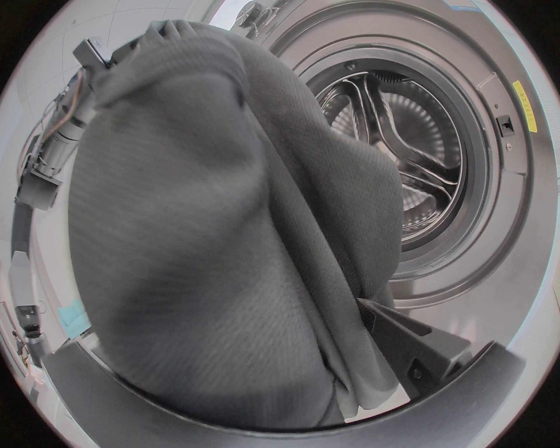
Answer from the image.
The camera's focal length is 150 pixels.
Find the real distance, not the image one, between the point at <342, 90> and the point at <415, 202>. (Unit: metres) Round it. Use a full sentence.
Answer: A string stretched from the point at <342, 90> to the point at <415, 202> would measure 0.40 m.
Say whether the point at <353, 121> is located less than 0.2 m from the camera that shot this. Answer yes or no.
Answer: no
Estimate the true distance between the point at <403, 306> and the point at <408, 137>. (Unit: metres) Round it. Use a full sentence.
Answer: From the point at <403, 306> to the point at <408, 137> it is 0.40 m.
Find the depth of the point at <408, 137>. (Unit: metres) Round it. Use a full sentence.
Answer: The camera is separated from the point at <408, 137> by 0.29 m.
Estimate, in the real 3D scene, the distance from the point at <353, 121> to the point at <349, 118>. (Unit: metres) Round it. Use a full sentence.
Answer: The real-world distance between the point at <353, 121> and the point at <349, 118> is approximately 0.02 m.
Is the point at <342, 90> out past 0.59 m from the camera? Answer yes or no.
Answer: no
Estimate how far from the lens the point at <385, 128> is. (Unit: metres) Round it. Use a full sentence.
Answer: The camera is separated from the point at <385, 128> by 0.31 m.
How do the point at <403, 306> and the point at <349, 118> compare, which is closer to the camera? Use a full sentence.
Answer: From the camera's viewpoint, the closer of the point at <403, 306> and the point at <349, 118> is the point at <403, 306>.
